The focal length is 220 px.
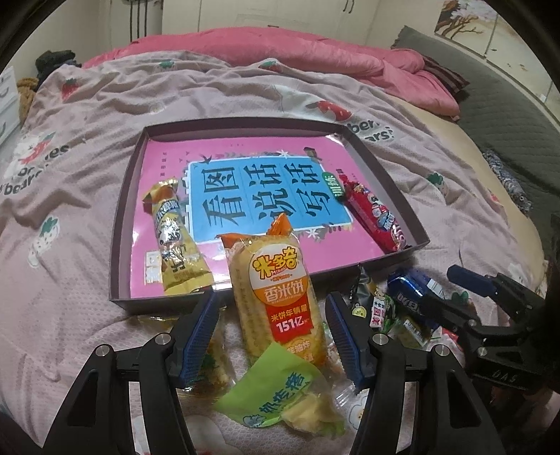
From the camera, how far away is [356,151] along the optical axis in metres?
0.31

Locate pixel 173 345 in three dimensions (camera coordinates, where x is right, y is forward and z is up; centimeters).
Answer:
(-4.0, 6.8, -4.4)

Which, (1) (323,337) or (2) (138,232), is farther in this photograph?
(2) (138,232)

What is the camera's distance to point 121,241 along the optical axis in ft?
0.48

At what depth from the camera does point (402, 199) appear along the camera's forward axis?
242mm

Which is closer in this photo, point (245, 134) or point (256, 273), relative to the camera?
point (256, 273)

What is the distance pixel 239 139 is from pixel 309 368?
0.28 metres

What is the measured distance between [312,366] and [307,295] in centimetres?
4.3

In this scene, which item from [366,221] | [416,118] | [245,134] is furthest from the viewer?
[416,118]

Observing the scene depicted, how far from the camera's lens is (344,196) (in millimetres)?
257

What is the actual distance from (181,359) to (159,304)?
0.257 feet

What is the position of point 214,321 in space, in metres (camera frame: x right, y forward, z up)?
(-0.034, 0.103, -0.048)

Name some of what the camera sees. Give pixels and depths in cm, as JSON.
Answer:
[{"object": "green pack", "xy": [279, 390], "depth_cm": 10.1}, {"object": "tray", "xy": [118, 240], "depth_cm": 14.3}, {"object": "corn pack", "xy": [279, 290], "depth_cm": 11.7}, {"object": "gold bar", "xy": [172, 237], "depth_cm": 15.4}]

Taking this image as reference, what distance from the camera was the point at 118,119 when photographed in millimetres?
259

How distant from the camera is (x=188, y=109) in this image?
1.001 feet

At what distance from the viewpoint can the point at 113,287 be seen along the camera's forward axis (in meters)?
0.12

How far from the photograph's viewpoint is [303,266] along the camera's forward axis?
12.7cm

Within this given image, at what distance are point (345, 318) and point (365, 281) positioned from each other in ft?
0.27
